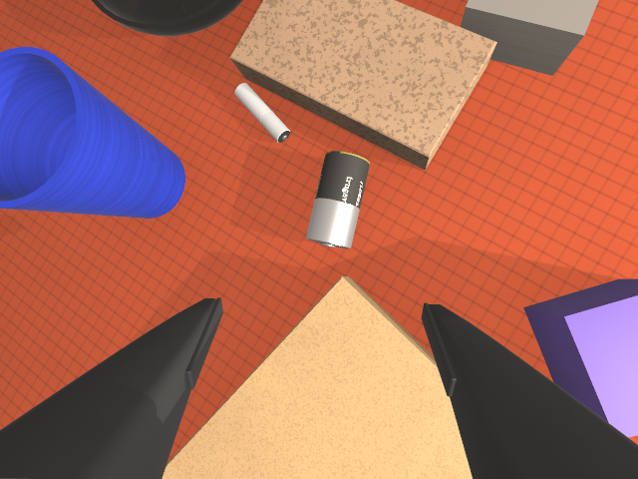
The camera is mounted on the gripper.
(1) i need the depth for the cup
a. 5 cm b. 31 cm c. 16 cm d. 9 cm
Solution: c
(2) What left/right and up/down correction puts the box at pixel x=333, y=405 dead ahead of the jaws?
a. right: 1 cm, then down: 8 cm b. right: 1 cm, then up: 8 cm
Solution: a
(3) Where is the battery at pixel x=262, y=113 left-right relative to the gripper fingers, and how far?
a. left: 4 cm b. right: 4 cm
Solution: a
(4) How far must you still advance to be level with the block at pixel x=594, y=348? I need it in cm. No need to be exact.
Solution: 2 cm
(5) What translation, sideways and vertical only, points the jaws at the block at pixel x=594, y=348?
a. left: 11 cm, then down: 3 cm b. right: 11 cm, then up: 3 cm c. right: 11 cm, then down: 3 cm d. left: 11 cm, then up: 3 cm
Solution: c
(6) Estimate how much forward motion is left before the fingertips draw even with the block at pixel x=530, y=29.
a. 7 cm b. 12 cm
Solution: b
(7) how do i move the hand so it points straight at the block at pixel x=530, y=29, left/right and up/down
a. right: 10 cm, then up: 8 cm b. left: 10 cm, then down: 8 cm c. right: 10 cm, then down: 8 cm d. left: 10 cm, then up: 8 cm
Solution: a
